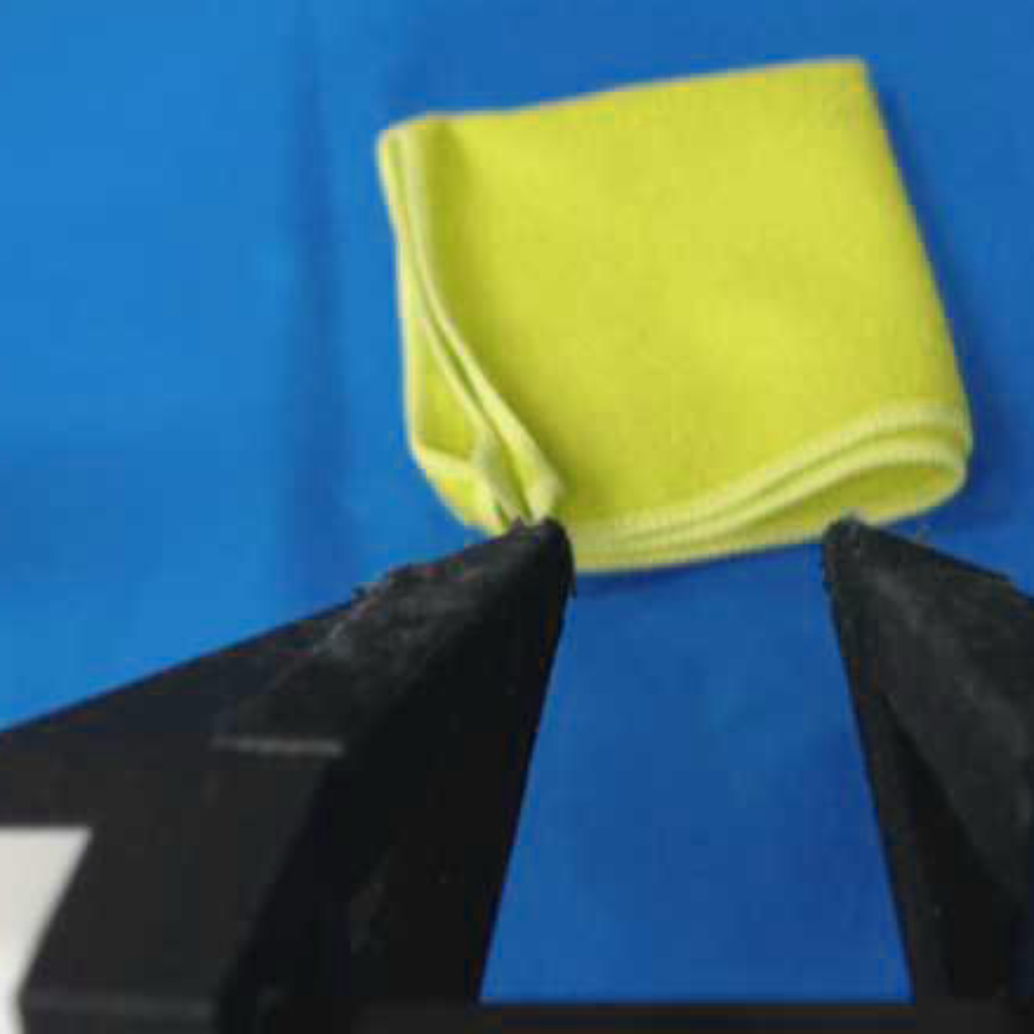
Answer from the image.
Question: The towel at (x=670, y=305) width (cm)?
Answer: 14

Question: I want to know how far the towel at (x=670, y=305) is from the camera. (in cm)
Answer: 40

